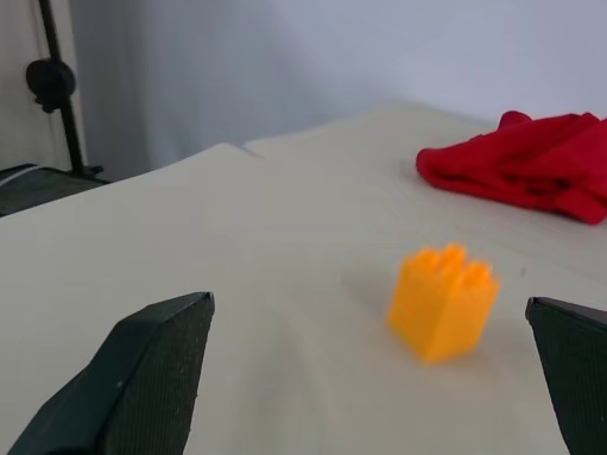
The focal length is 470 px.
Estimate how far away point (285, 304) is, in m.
0.233
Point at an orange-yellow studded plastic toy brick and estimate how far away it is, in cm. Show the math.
Location: (444, 295)
Edges: (398, 286), (485, 321)
Size in the image = √((485 − 398)² + (321 − 286)²) = 94 px
Actual size ≈ 4.4 cm
Distance = focal length × actual size / size in the image = 470 × 4.4 / 94 = 22.0 cm
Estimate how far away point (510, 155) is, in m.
0.423
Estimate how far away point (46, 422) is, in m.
0.059
